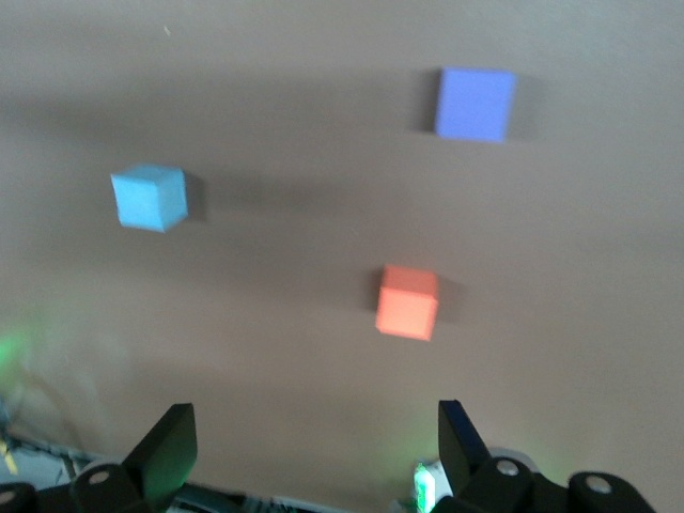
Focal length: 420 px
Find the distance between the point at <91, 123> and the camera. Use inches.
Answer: 20.7 inches.
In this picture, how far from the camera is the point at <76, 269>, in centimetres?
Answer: 64.5 centimetres.
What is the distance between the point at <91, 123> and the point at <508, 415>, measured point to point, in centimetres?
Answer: 70.0 centimetres.
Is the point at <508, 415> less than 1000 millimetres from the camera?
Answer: Yep.
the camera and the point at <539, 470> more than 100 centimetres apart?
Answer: Nope.
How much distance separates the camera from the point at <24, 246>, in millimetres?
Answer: 644 millimetres.
